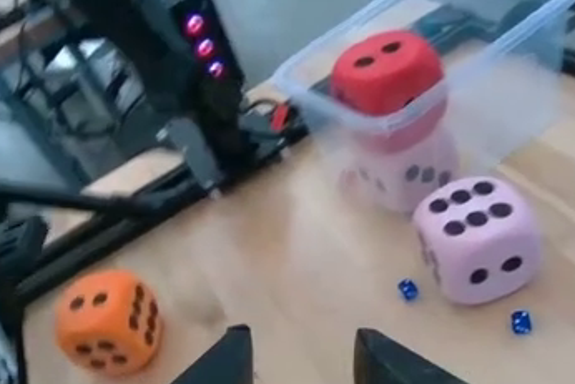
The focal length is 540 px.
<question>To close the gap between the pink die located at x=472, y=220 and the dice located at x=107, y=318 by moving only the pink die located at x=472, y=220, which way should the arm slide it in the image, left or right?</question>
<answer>left</answer>
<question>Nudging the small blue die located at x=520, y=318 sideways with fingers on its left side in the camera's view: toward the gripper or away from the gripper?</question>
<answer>away from the gripper</answer>
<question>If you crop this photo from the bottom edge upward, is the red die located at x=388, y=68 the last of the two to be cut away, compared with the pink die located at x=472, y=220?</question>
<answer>yes</answer>
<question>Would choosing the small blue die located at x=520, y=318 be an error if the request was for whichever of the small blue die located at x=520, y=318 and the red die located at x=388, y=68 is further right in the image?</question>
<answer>no</answer>
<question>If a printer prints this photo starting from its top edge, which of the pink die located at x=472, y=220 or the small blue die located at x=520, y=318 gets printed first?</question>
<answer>the pink die</answer>
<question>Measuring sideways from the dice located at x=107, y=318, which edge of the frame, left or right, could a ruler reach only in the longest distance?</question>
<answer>right</answer>
